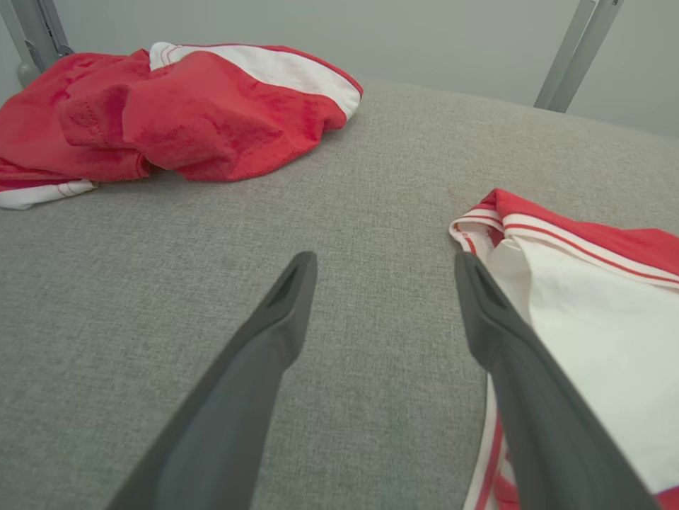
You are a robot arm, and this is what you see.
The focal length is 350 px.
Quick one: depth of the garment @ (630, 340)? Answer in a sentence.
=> The camera is 149 mm from the garment @ (630, 340).
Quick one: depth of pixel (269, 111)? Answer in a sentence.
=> The camera is 252 mm from pixel (269, 111).
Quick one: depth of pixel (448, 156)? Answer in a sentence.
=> The camera is 266 mm from pixel (448, 156).
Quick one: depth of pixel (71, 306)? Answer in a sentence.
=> The camera is 169 mm from pixel (71, 306).
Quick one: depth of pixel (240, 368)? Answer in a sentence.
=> The camera is 71 mm from pixel (240, 368).
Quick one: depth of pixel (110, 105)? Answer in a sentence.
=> The camera is 183 mm from pixel (110, 105).
